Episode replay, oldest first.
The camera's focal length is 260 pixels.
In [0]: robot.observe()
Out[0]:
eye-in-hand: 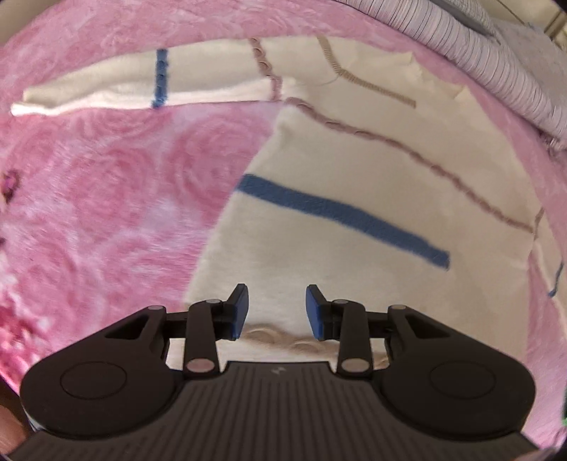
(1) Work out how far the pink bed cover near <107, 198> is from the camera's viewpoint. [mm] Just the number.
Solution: 204
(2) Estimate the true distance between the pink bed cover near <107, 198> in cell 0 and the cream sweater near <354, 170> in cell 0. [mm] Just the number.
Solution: 235
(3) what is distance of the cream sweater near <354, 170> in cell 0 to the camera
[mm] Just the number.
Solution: 258
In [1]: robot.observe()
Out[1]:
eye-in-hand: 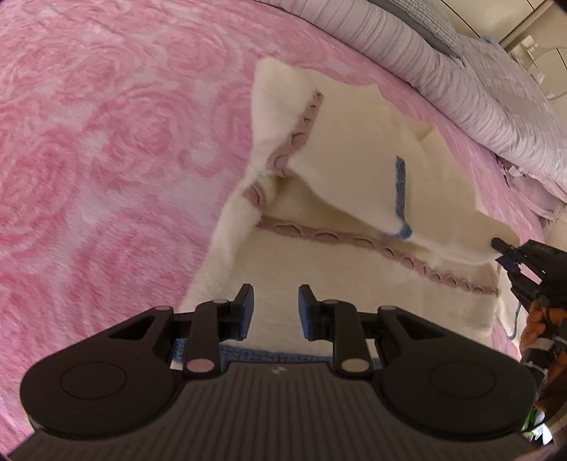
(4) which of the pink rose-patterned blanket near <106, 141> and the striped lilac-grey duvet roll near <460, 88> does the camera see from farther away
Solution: striped lilac-grey duvet roll
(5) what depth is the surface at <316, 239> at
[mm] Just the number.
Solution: 217
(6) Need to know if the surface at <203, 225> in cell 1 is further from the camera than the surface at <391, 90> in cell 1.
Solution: No.
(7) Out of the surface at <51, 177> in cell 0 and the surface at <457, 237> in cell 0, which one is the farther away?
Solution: surface at <457, 237> in cell 0
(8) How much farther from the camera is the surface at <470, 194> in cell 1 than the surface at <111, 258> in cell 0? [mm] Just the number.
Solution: 189
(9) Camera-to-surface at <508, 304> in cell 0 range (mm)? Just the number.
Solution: 252
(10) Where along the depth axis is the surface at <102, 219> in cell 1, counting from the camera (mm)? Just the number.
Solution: 156
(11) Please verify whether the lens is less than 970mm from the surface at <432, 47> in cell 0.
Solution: Yes.
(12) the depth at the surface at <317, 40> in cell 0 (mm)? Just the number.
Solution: 332
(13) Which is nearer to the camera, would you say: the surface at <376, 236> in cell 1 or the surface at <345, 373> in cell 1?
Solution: surface at <345, 373> in cell 1
